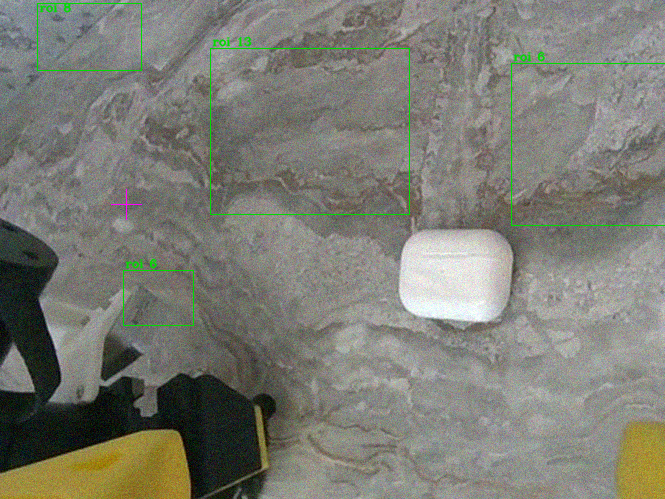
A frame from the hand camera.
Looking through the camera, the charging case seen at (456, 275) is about 28.7 cm away.
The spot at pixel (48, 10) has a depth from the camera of 65.6 cm.
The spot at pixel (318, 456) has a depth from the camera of 34.7 cm.
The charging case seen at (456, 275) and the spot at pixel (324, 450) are 13.2 cm apart.
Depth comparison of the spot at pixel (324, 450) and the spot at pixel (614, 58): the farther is the spot at pixel (324, 450).
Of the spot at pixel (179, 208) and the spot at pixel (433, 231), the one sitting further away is the spot at pixel (179, 208).
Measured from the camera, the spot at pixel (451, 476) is 29.1 cm away.
